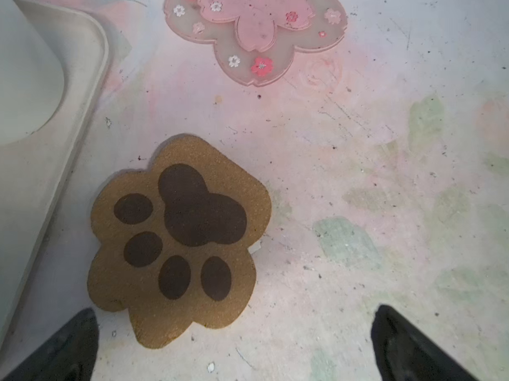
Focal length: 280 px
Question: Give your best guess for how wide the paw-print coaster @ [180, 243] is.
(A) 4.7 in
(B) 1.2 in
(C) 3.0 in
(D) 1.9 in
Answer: A

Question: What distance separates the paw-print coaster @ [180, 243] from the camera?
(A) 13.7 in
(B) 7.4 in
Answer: B

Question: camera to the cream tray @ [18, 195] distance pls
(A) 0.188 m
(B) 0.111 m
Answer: A

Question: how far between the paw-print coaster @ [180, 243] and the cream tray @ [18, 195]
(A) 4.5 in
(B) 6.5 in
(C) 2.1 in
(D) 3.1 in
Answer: A

